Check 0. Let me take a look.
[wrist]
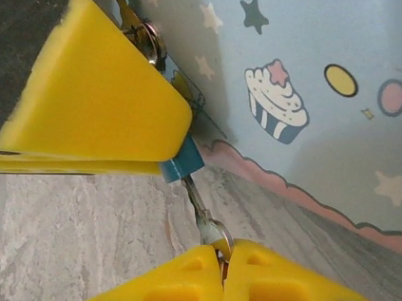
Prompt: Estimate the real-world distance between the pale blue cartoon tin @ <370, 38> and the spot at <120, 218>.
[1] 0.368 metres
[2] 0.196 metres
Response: [2] 0.196 metres

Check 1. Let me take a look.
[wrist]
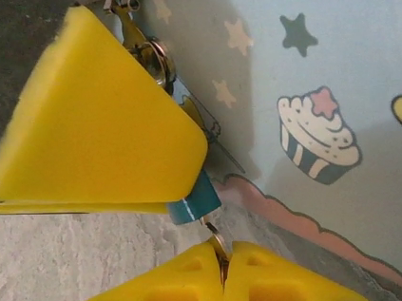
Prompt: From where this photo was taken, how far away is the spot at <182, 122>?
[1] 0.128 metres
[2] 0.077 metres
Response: [2] 0.077 metres

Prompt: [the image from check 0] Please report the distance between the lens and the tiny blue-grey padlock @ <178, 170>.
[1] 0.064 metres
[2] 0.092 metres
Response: [2] 0.092 metres

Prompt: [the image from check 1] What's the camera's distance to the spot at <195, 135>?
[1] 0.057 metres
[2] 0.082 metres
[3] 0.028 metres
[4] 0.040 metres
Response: [2] 0.082 metres

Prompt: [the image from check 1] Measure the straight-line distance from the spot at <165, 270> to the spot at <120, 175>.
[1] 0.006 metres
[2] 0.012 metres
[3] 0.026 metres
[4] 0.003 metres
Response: [3] 0.026 metres

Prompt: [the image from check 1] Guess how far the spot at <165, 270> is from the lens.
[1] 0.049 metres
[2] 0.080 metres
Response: [2] 0.080 metres

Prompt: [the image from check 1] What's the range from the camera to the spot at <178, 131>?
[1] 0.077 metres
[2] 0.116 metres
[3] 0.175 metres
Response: [1] 0.077 metres

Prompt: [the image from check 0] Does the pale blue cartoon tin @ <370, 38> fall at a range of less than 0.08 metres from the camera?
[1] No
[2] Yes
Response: [2] Yes

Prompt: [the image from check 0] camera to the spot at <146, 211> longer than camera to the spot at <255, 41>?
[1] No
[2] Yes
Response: [2] Yes

